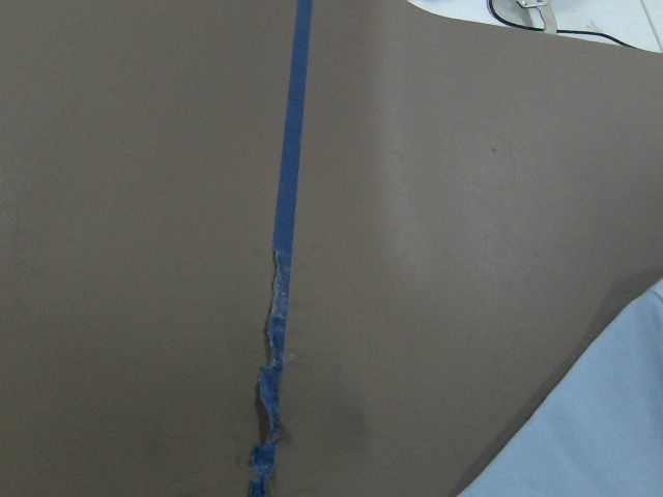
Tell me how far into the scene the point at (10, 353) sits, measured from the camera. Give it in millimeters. It's about 198 millimeters away.
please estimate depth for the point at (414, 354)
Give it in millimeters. Looks like 224 millimeters.
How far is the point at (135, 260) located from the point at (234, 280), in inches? Estimated: 1.8 inches.
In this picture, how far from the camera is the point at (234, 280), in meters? Somewhere near 0.227 meters.
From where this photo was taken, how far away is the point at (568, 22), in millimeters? 540 millimeters or so.
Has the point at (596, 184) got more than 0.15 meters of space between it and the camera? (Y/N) Y
